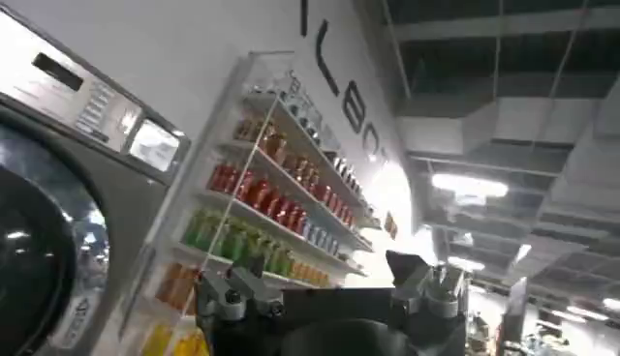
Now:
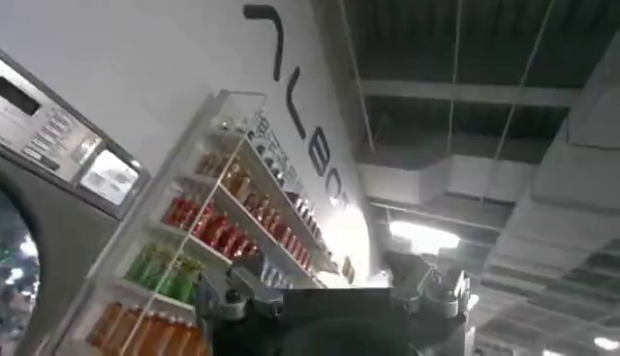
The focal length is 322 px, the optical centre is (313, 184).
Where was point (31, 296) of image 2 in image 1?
[104, 259]
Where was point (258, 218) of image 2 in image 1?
[297, 178]
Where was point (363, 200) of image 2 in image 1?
[403, 154]
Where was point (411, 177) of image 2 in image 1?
[452, 126]
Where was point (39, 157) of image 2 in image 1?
[90, 130]
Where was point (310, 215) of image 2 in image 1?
[349, 173]
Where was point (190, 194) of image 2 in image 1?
[230, 160]
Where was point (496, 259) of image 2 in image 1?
[550, 207]
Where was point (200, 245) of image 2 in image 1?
[245, 208]
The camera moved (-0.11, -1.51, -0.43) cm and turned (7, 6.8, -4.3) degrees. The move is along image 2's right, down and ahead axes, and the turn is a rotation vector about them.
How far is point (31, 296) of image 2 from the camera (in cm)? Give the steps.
In image 1: (104, 259)
Lens distortion: small
Without the rotation = (104, 259) rotated by (-7, -6.8, 4.3) degrees = (28, 291)
Disparity in y = 291 - 296 = -5 px, too small to triangulate
Depth by eye ≈ 55.4 cm
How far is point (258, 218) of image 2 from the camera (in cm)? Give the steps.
In image 1: (297, 178)
Lens distortion: small
Without the rotation = (297, 178) rotated by (-7, -6.8, 4.3) degrees = (257, 215)
Disparity in y = 215 - 218 = -3 px, too small to triangulate
Depth by eye ≈ 220.9 cm
